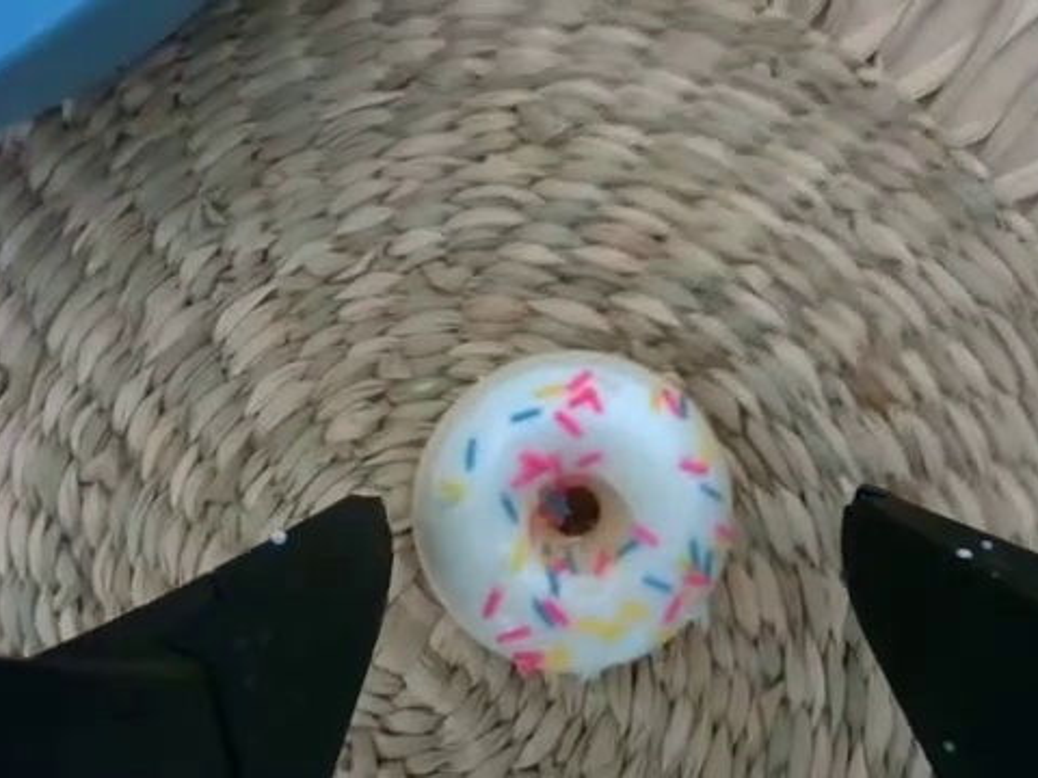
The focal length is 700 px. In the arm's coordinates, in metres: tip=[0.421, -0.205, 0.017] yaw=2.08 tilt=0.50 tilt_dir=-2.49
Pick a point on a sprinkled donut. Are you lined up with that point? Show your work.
Sprinkled donut: at (571, 513)
Going straight down, the gripper lands at: (616, 512)
Offset right in the image ≈ -0.007 m
Offset up in the image ≈ 0.000 m
Image right, in the arm's axes = (cos(yaw), sin(yaw)) = (cos(2.08), sin(2.08)) = (-0.487, 0.873)
Image up, in the arm's axes = (-sin(yaw), cos(yaw)) = (-0.873, -0.487)
Move = offset right × image right + offset up × image up = -0.007 × (-0.487, 0.873) + 0.000 × (-0.873, -0.487) = (0.003, -0.006) m
Goal = tip + move = (0.421, -0.205) + (0.003, -0.006) = (0.424, -0.211) m
Length of the move = √(0.003² + (-0.006)²) = 0.007 m
Lined up (within 0.02 m)? 0.007 < 0.02, so yes
